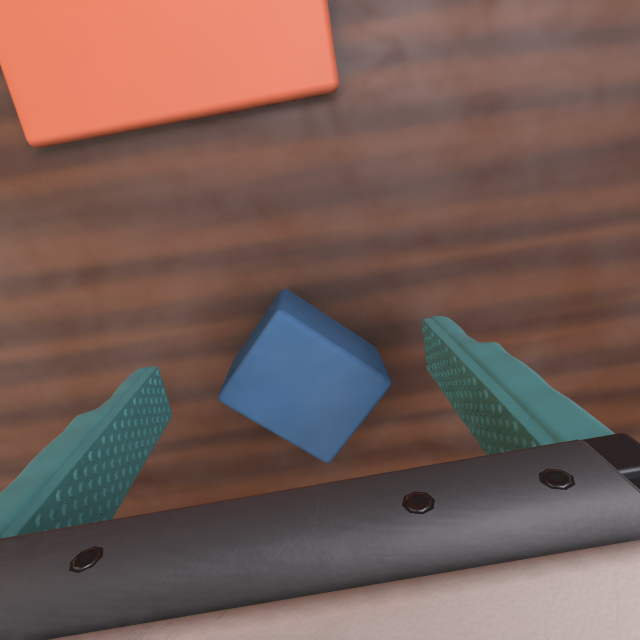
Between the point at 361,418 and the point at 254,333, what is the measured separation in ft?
0.207

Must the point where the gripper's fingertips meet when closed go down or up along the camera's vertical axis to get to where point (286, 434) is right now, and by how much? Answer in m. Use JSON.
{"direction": "down", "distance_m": 0.030}

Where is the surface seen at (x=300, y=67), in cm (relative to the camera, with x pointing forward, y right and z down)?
(18.4, -0.8, -10.7)

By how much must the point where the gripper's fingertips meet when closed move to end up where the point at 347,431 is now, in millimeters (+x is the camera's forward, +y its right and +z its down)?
(8, 23, 29)

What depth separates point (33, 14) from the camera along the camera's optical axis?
0.176m

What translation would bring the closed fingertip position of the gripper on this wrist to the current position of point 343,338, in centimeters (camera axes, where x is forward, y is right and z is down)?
(1.5, 2.1, -1.2)

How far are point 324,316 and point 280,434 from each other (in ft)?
0.197

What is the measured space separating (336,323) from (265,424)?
6.1 cm

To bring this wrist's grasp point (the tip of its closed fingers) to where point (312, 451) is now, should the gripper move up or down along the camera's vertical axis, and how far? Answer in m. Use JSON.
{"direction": "down", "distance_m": 0.039}

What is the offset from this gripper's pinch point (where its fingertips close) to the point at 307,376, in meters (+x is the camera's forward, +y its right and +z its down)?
(0.000, 0.005, 0.004)

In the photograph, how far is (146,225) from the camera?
208 mm

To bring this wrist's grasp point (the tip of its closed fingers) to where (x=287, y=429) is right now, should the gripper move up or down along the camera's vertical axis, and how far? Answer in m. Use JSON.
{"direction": "down", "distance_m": 0.028}

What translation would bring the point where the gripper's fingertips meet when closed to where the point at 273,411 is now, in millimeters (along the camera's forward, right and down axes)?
(4, -9, 19)

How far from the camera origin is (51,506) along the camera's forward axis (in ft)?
0.340

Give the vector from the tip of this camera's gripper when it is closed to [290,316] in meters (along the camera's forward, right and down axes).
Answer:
(-0.006, -0.001, -0.022)

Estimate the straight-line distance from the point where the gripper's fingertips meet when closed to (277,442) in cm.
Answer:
7.8

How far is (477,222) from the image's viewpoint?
0.699 ft

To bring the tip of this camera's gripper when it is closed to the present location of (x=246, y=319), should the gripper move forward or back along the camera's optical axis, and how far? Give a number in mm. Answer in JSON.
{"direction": "forward", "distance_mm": 39}

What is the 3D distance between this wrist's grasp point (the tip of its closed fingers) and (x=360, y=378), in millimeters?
28

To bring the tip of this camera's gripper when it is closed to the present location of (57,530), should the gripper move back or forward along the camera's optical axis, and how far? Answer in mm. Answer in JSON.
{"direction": "back", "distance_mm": 111}
